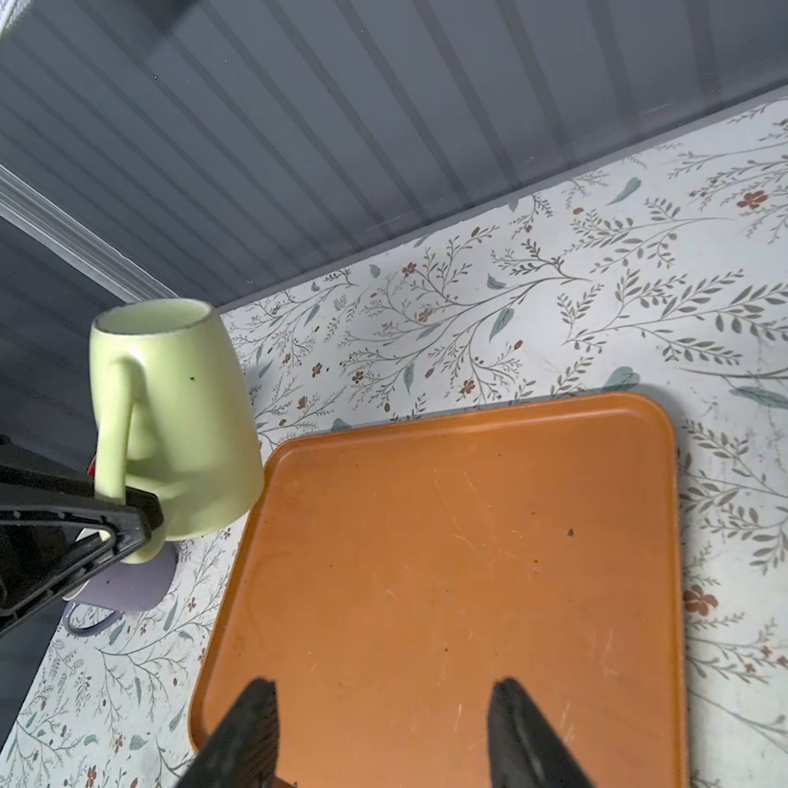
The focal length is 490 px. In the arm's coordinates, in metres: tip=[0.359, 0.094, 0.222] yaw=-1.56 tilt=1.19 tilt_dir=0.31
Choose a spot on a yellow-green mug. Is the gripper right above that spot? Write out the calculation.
Yellow-green mug: at (173, 410)
Going straight down, the gripper lands at: (643, 770)
Error right in the picture ≈ -0.115 m
Error up in the picture ≈ 0.116 m
Picture right, in the arm's axes = (cos(yaw), sin(yaw)) = (cos(-1.56), sin(-1.56)) = (0.011, -1.000)
Picture up, in the arm's axes = (-sin(yaw), cos(yaw)) = (1.000, 0.011)
Move = error right × picture right + error up × picture up = -0.115 × (0.011, -1.000) + 0.116 × (1.000, 0.011) = (0.115, 0.116) m
New position = tip + move = (0.359, 0.094) + (0.115, 0.116) = (0.474, 0.210) m
Length of the move = √(0.115² + 0.116²) = 0.163 m
Lined up (within 0.02 m)? 0.163 ≥ 0.02, so no
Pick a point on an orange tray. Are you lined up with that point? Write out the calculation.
Orange tray: at (459, 552)
Going straight down, the gripper lands at: (643, 770)
Error right in the picture ≈ -0.087 m
Error up in the picture ≈ 0.120 m
Picture right, in the arm's axes = (cos(yaw), sin(yaw)) = (cos(-1.56), sin(-1.56)) = (0.011, -1.000)
Picture up, in the arm's axes = (-sin(yaw), cos(yaw)) = (1.000, 0.011)
Move = error right × picture right + error up × picture up = -0.087 × (0.011, -1.000) + 0.120 × (1.000, 0.011) = (0.119, 0.088) m
New position = tip + move = (0.359, 0.094) + (0.119, 0.088) = (0.478, 0.182) m
Length of the move = √(0.119² + 0.088²) = 0.148 m
Lined up (within 0.02 m)? 0.148 ≥ 0.02, so no
